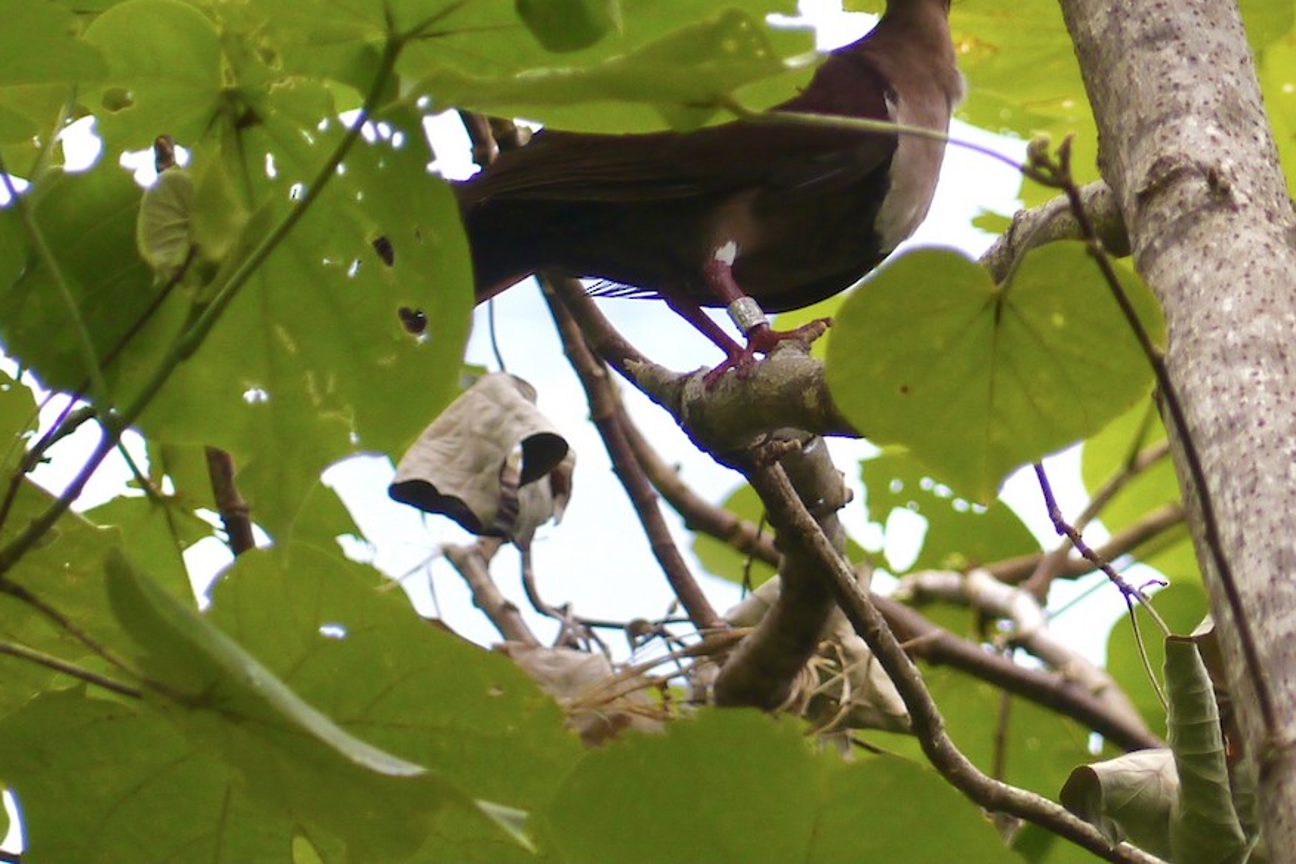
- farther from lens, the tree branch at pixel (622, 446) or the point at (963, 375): The tree branch at pixel (622, 446)
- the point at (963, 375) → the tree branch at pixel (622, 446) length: 34.2 centimetres
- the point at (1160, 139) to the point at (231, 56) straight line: 24.1 centimetres
